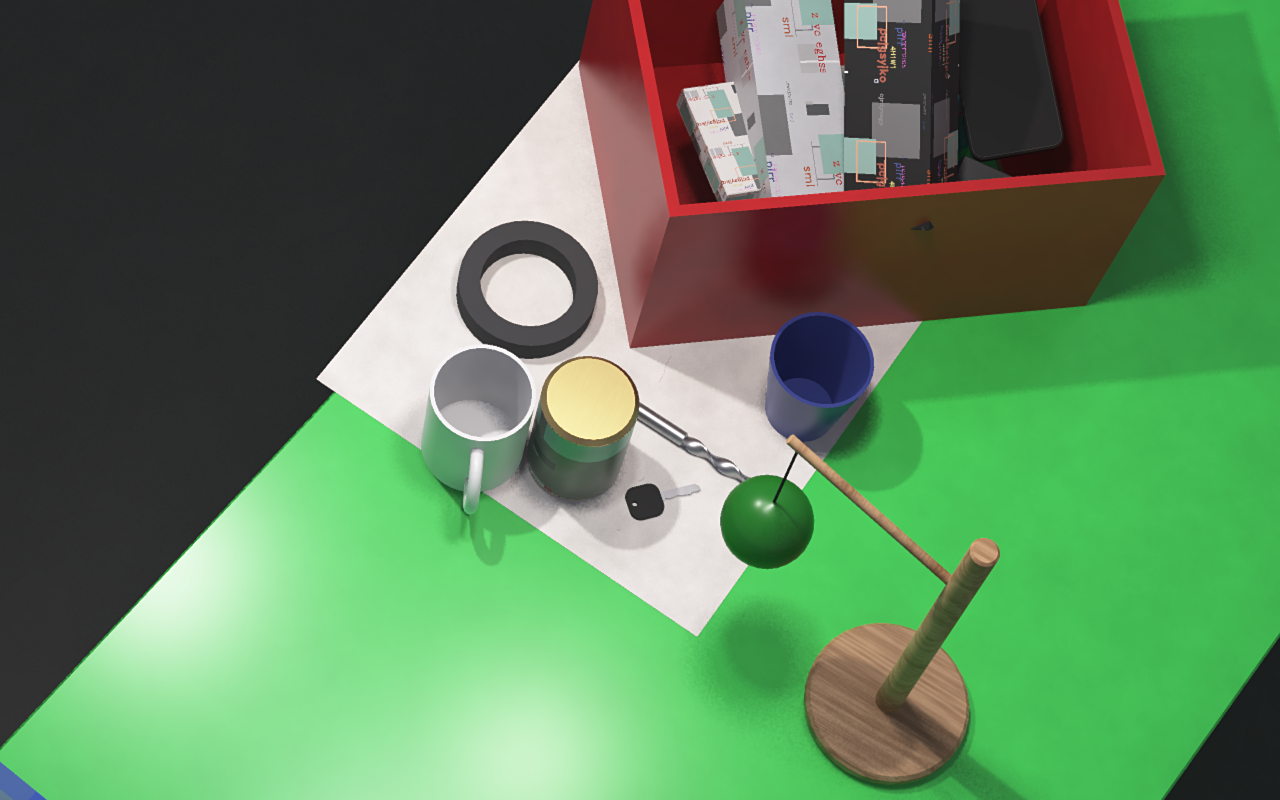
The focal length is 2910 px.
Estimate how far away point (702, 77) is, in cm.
241.3
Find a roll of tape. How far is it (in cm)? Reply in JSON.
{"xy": [537, 245], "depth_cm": 231.1}
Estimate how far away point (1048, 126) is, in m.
2.280
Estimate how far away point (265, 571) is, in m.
2.184
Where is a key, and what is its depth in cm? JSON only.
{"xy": [652, 499], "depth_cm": 224.8}
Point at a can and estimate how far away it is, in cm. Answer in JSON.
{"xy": [582, 427], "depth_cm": 214.7}
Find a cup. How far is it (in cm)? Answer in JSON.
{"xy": [815, 374], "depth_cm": 230.0}
